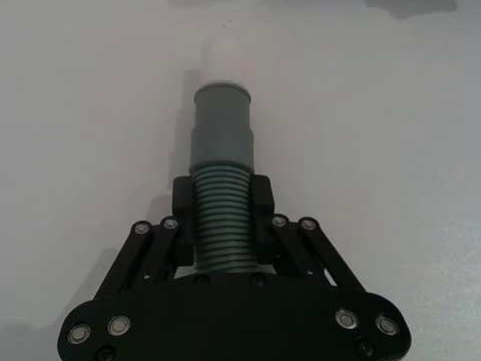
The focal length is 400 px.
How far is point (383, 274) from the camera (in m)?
0.17
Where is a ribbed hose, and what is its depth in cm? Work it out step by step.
Location: (222, 216)
Opposite edges: (197, 219), (250, 217)
Size in the image = √((250 - 197)² + (219 - 217)²) = 53 px
Real size ≈ 2.1 cm
Distance = focal length × real size / size in the image = 400 × 2.1 / 53 = 15.8 cm
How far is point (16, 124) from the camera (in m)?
0.21
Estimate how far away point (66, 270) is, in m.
0.18
